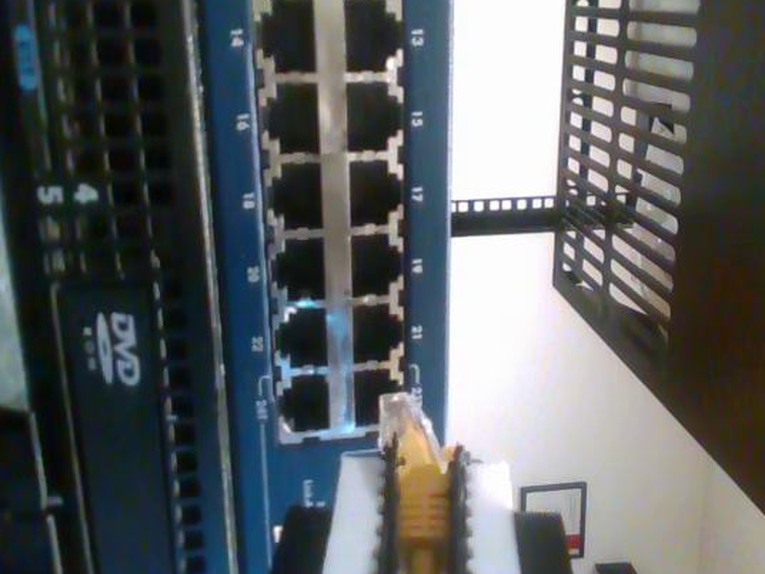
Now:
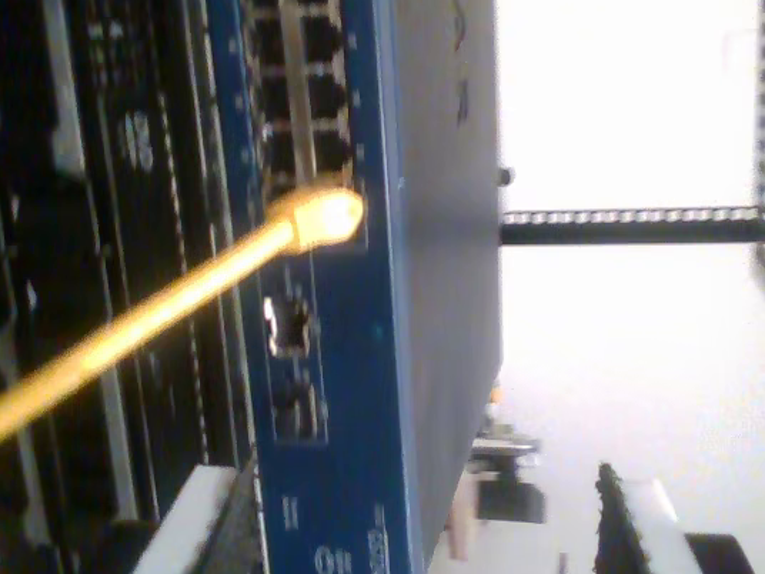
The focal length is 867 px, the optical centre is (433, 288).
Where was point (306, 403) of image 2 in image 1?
out of view
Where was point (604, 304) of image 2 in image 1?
hidden
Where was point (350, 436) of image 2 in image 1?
out of view
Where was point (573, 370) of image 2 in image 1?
hidden
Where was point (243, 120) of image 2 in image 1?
[260, 299]
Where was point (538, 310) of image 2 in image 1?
hidden
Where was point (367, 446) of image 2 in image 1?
out of view
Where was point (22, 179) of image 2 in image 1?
out of view
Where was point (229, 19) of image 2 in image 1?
[246, 167]
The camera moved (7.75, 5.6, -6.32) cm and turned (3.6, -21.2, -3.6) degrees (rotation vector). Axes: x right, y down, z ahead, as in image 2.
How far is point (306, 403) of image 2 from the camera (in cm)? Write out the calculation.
In image 1: out of view, so can't triangulate
Depth by eye: about 24.5 cm
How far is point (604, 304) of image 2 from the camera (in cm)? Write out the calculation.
In image 1: hidden, so can't triangulate
Depth by eye: about 274.9 cm
